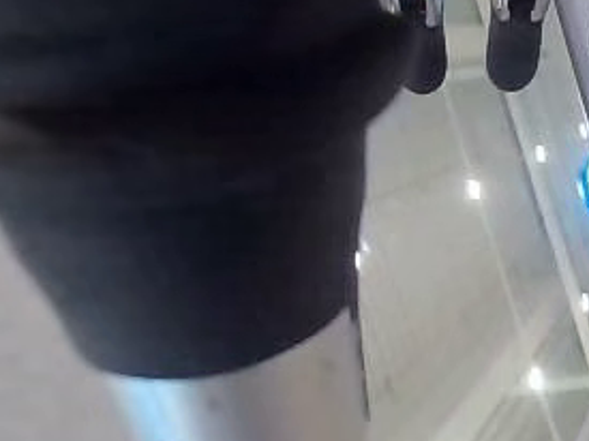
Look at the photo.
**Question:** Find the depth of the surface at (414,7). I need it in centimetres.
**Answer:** about 14.6 centimetres

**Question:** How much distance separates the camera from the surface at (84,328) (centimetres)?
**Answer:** about 6.0 centimetres

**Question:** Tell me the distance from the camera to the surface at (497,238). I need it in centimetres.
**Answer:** about 46.7 centimetres

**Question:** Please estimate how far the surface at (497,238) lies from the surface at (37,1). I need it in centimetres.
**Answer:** about 45.4 centimetres

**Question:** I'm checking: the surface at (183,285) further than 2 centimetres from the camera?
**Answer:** yes

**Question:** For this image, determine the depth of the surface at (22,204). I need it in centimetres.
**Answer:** about 5.3 centimetres

